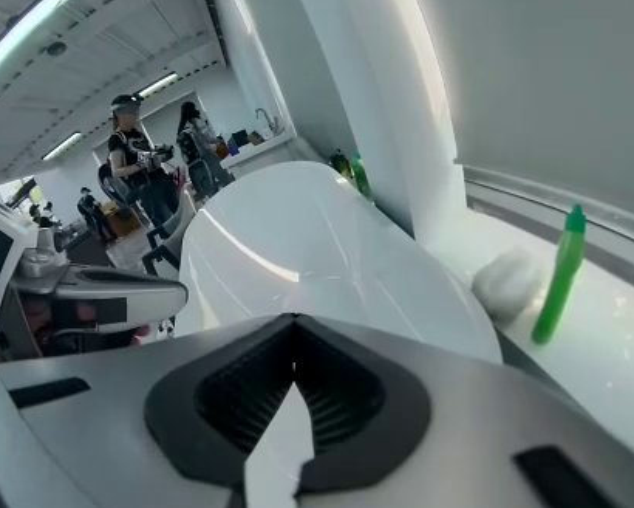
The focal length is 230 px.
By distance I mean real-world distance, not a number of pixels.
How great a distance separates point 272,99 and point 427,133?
1.837 metres

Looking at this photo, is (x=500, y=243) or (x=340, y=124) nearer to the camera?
(x=500, y=243)

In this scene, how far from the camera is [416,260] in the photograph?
48.4 centimetres

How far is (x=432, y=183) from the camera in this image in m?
0.540

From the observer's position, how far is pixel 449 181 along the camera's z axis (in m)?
0.555

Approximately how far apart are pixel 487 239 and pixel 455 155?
231mm

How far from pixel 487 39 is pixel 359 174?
64.3 centimetres

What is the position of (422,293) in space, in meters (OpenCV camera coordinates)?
(0.224, 0.088, 0.490)

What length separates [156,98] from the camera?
3163 millimetres

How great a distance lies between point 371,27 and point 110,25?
10.854 feet

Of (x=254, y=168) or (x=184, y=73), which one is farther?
(x=184, y=73)

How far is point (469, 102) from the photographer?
38.2 cm

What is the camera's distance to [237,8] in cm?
126.9

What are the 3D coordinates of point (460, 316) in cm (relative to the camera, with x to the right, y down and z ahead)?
(23.9, 11.2, 37.2)

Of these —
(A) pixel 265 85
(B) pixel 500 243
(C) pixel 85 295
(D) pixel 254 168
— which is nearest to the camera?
(C) pixel 85 295

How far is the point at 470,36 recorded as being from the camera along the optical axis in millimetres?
273

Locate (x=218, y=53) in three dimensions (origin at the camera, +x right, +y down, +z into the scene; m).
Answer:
(-1.768, -3.600, 3.043)

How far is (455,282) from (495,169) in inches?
10.29

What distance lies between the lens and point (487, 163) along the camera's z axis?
430 millimetres

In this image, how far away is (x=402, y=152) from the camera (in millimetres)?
480

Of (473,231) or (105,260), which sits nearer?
(473,231)

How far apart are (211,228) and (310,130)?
1059 millimetres

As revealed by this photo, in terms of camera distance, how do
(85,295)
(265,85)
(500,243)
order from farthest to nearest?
(265,85), (500,243), (85,295)
